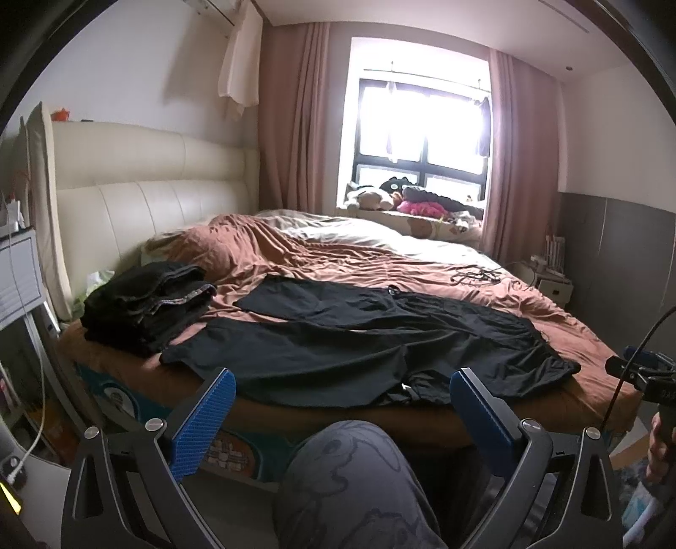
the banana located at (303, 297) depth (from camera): not in this picture
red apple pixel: not in this picture
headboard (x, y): (140, 202)
